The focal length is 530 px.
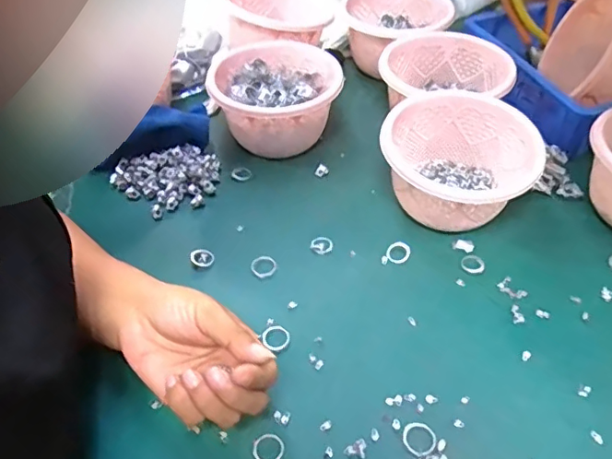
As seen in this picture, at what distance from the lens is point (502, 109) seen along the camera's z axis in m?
0.54

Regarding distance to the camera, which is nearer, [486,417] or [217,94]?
[486,417]

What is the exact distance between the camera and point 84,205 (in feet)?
1.89

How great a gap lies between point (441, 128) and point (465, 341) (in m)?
0.24

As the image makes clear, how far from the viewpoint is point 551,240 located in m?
0.54

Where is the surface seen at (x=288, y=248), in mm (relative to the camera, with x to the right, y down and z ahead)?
(-17, 19, 531)

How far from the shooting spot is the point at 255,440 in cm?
39.7

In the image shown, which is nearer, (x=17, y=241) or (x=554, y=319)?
(x=17, y=241)

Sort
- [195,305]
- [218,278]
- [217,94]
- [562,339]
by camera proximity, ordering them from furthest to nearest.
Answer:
[217,94] > [218,278] > [562,339] > [195,305]

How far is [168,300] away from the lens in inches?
15.08

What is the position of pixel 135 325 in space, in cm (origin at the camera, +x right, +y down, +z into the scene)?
(-12.5, 7.1, 39.2)

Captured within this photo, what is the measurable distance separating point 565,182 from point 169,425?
1.538 ft

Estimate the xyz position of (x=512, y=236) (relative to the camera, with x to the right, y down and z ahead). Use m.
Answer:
(0.212, 0.007, 0.543)

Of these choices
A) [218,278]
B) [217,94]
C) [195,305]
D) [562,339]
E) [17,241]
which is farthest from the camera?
[217,94]

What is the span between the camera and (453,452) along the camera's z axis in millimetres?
391

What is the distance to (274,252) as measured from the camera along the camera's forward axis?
20.74 inches

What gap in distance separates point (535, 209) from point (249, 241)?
0.31 metres

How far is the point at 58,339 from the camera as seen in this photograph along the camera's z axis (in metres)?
0.32

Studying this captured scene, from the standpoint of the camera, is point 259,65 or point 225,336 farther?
point 259,65

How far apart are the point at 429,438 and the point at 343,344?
0.10m

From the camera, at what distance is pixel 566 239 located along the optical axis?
54.0 centimetres

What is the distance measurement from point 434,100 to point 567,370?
0.29m

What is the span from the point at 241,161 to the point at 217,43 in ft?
0.70
